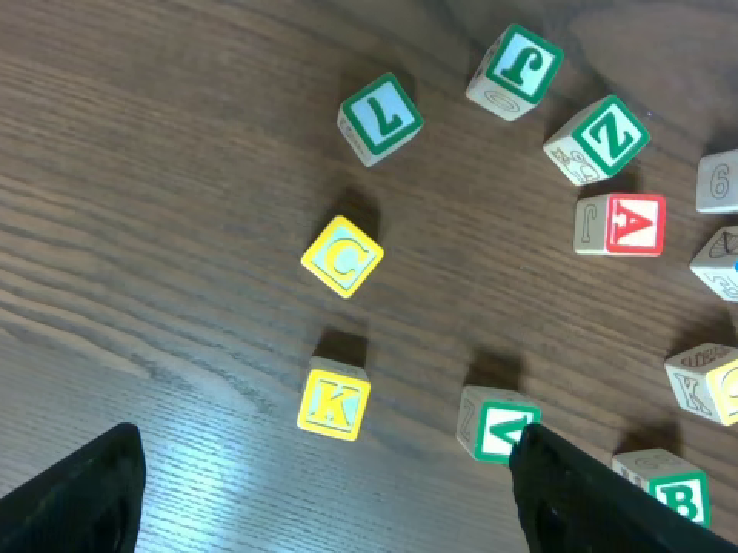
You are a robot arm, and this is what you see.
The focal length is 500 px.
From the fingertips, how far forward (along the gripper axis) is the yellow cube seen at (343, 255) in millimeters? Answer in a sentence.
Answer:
Ignoring sideways offset, the yellow cube seen at (343, 255) is ahead of the fingertips along the tool axis by 148 mm.
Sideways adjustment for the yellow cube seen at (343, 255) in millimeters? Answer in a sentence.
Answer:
For the fingers to line up with the yellow cube seen at (343, 255), the hand should shift 9 mm to the right.
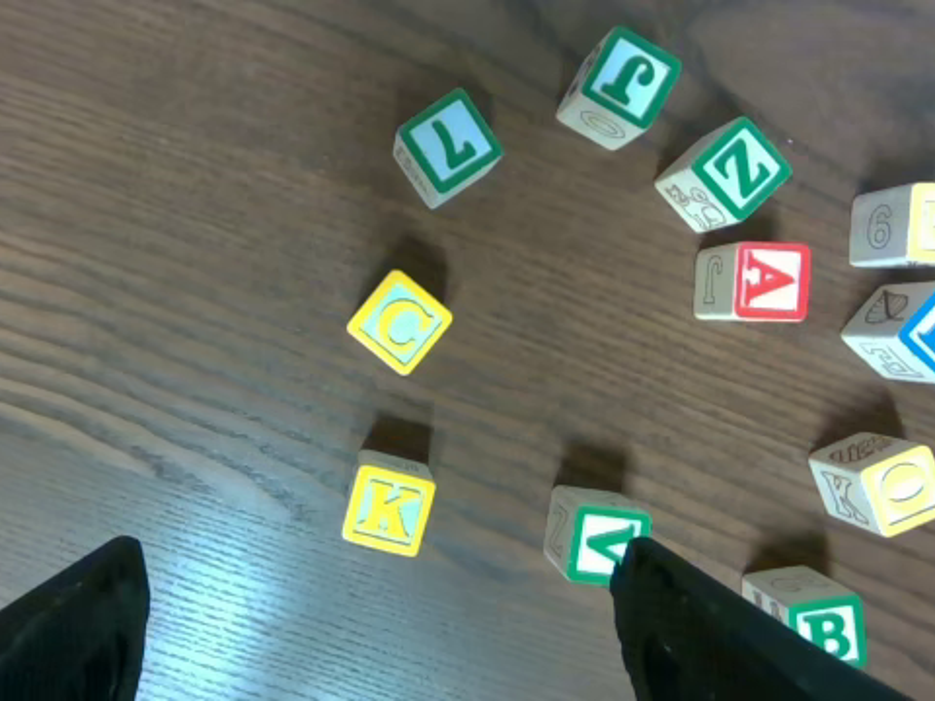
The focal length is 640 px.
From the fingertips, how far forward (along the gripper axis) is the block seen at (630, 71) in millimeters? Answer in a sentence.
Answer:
Ignoring sideways offset, the block seen at (630, 71) is ahead of the fingertips along the tool axis by 190 mm.
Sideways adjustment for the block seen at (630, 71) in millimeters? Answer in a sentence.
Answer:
For the fingers to line up with the block seen at (630, 71), the hand should shift 96 mm to the right.
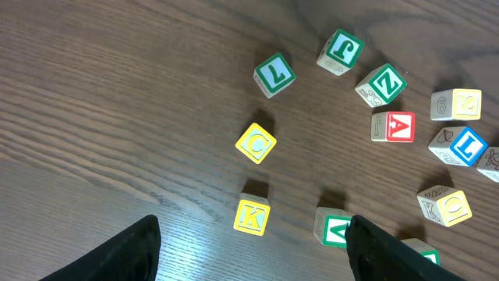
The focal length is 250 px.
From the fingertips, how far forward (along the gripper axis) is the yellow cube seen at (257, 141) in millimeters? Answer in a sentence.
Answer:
Ignoring sideways offset, the yellow cube seen at (257, 141) is ahead of the fingertips along the tool axis by 148 mm.
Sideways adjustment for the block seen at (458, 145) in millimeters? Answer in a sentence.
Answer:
For the fingers to line up with the block seen at (458, 145), the hand should shift 209 mm to the right.
